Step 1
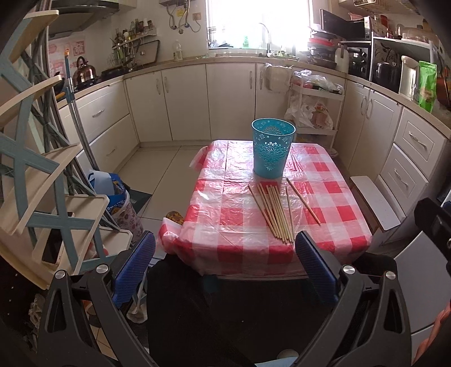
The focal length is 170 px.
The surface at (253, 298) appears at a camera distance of six hundred fourteen millimetres.
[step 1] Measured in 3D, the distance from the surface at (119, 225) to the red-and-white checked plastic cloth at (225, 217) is five hundred eighty-six millimetres.
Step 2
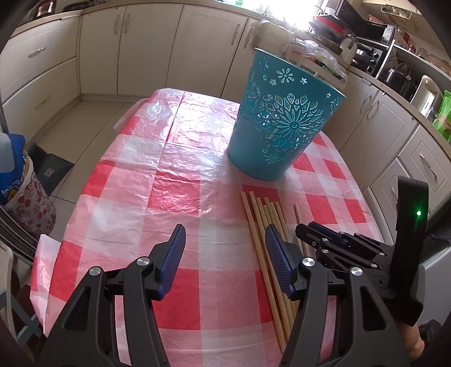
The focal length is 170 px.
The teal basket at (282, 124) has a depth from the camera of one hundred seventy-three millimetres.
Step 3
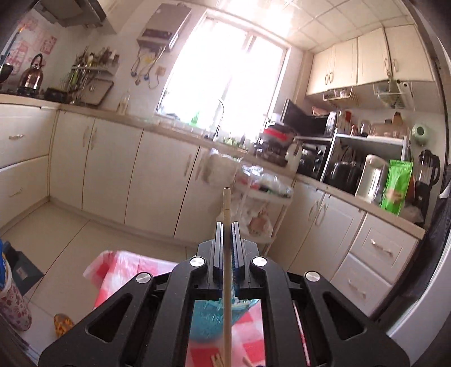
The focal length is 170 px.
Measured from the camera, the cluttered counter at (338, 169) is one thousand sixty-four millimetres away.
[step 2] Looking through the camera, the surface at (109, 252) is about one hundred twenty-one millimetres away.
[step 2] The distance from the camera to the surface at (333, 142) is nine hundred seventy-one millimetres.
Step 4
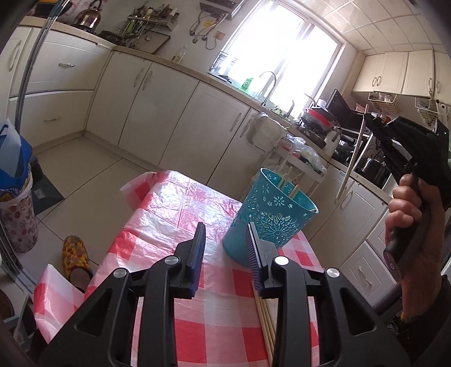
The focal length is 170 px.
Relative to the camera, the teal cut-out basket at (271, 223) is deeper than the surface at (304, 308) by two hundred ten millimetres.
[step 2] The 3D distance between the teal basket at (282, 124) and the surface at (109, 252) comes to two hundred fourteen millimetres.
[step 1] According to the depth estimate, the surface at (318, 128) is one thousand ninety-one millimetres from the camera.
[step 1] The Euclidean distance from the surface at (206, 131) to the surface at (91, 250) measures one thousand three hundred fifteen millimetres.
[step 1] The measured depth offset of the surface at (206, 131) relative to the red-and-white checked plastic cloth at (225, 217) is one thousand forty-one millimetres.
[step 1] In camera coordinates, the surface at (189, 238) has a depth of three hundred seventy-four millimetres.
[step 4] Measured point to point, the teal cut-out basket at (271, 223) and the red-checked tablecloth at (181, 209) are one hundred eighty-seven millimetres apart.
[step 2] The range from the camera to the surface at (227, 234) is one hundred seventy-seven millimetres.
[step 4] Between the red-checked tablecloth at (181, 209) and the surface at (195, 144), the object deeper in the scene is the surface at (195, 144).
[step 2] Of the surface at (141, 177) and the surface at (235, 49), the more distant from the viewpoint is the surface at (235, 49).
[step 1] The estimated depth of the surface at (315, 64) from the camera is nine hundred eighty millimetres.
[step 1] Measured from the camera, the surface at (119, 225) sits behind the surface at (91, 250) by three hundred seventy-five millimetres.
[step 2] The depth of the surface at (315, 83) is one hundred twenty-seven millimetres.
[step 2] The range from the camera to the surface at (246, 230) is one hundred eighty-six millimetres.
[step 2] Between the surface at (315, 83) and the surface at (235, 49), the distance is nine hundred fifty-four millimetres.
